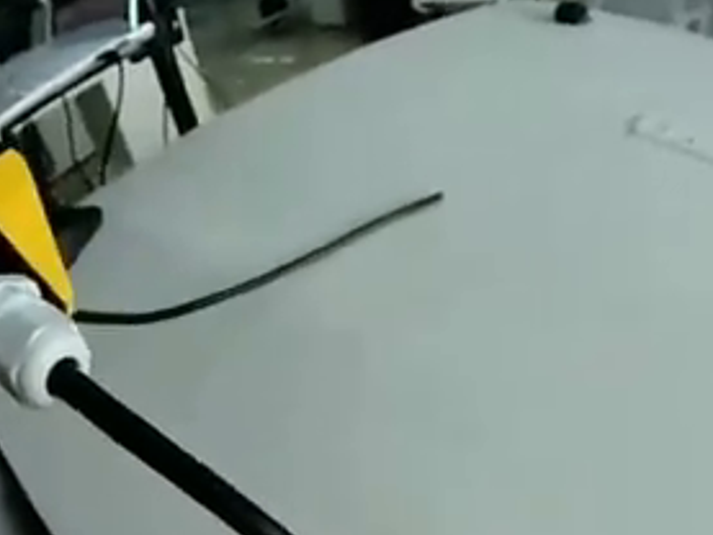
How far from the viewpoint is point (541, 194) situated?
41.0cm

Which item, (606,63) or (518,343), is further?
(606,63)

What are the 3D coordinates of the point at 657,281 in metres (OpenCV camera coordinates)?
(0.193, 0.001, 0.316)

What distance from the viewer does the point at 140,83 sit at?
181.7 centimetres

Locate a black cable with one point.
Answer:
(230, 500)

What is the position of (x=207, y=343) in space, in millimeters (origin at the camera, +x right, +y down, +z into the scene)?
(-95, 45, 334)

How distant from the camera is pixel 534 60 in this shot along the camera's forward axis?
2.253 ft

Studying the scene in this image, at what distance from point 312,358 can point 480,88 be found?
1.428ft

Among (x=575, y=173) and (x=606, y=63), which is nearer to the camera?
(x=575, y=173)

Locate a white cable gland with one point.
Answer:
[24, 338]

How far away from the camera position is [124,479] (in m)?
0.262

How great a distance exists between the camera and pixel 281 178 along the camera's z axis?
1.612 ft

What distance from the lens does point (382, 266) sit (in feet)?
1.200

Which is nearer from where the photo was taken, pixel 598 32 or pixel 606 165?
pixel 606 165

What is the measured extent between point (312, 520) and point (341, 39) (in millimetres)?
3774

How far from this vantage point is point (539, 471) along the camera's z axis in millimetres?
228

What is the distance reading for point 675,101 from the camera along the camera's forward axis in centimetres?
55.7

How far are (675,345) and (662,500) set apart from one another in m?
0.103

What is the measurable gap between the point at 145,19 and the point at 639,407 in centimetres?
59.4
